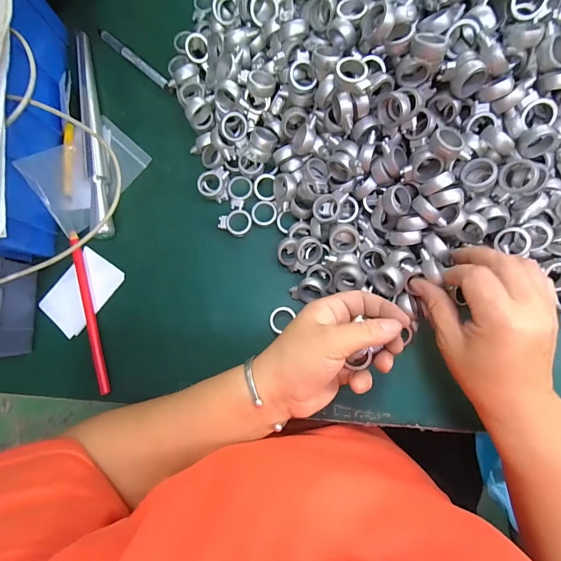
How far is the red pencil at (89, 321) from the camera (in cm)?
34.0
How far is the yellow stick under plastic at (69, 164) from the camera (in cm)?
35.8
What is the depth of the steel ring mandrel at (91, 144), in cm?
35.5
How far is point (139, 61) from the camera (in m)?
0.365
